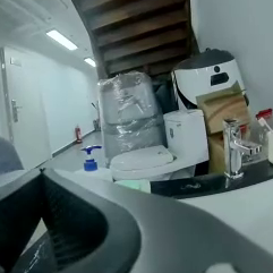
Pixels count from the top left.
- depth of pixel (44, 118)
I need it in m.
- 2.680 metres
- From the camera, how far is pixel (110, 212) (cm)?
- 7.9 centimetres
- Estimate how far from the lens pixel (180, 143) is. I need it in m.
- 1.239 metres
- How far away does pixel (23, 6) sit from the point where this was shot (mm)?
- 1400 millimetres
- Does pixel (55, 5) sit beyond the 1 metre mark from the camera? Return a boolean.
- true
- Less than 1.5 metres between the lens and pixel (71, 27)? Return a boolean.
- false
